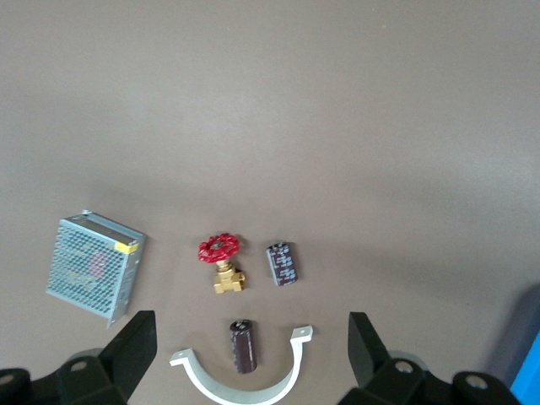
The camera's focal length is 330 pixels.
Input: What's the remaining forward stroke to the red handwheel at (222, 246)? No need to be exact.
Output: 9 inches.
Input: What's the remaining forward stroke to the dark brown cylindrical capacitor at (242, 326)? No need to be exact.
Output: 10 inches.
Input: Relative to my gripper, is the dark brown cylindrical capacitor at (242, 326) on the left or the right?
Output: Left.
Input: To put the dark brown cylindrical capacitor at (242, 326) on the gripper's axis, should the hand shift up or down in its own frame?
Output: Down.
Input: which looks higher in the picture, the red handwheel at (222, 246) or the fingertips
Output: The red handwheel at (222, 246).
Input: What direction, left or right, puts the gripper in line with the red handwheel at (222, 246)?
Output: Left.
